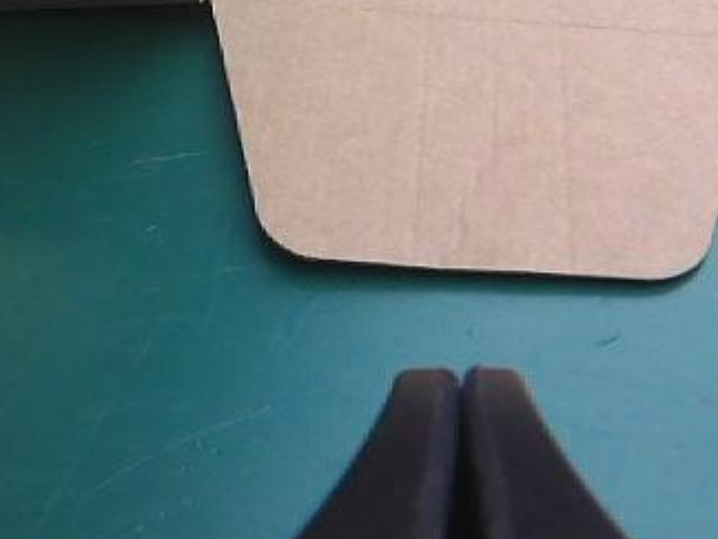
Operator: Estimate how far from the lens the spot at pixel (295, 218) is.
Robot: Roughly 30.9 centimetres
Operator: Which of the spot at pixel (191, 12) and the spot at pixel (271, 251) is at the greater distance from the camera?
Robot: The spot at pixel (191, 12)
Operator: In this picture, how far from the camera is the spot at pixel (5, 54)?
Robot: Roughly 35.5 centimetres
